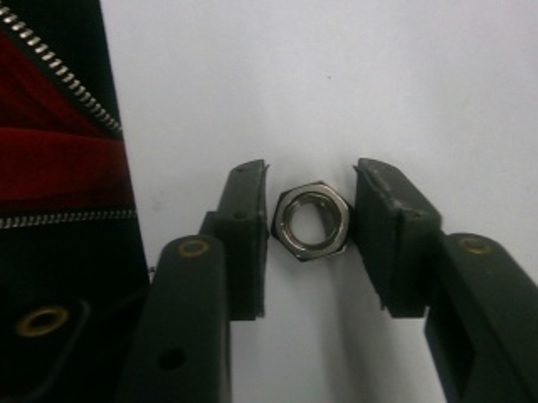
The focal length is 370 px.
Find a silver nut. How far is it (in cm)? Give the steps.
Pixel: (316, 193)
Opposite edges: (272, 231), (350, 212)
Span in the image = sqrt((350 - 272)**2 + (231 - 212)**2) = 80 px
True span ~ 2.1 cm
Depth = focal length * true span / span in the image = 370 * 2.1 / 80 = 9.7 cm
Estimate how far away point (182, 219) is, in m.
0.113
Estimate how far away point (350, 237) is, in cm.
10.2
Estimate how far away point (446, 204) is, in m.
0.107
